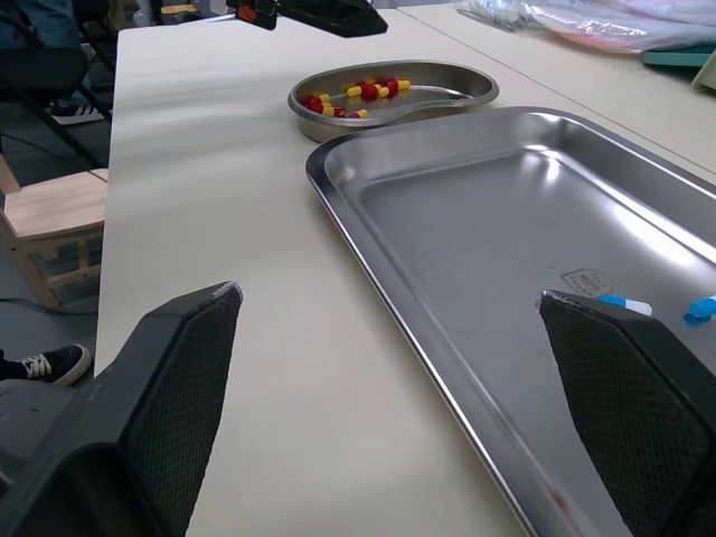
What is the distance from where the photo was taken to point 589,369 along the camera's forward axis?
8.1 centimetres

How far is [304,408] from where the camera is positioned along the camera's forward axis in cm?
16.9

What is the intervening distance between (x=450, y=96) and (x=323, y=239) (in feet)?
0.779

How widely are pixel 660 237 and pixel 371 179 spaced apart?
174mm

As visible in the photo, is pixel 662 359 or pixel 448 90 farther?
pixel 448 90

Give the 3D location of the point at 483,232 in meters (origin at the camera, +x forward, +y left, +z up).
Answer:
(0.249, -0.071, 0.023)

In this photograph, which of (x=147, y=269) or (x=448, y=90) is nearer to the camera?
(x=147, y=269)

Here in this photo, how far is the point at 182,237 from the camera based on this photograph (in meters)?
0.256

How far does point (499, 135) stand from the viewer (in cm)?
31.5

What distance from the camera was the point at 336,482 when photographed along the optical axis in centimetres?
14.8

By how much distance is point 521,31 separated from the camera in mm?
587

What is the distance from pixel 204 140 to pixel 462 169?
0.206 m

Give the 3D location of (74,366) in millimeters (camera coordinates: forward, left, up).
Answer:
(982, 646, -214)

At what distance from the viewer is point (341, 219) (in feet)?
0.712

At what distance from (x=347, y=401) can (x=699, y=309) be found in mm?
166

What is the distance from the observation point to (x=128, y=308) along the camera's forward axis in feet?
0.706

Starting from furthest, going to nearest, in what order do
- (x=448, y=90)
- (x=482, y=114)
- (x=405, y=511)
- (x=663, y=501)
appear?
(x=448, y=90), (x=482, y=114), (x=405, y=511), (x=663, y=501)

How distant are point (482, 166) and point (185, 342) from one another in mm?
275

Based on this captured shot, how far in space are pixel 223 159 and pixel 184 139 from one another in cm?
5.5

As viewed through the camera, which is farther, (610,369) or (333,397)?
(333,397)

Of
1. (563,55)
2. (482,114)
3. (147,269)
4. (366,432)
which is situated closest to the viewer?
(366,432)

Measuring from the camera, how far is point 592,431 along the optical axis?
8.0 cm

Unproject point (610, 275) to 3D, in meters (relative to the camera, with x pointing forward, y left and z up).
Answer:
(0.222, -0.129, -0.002)
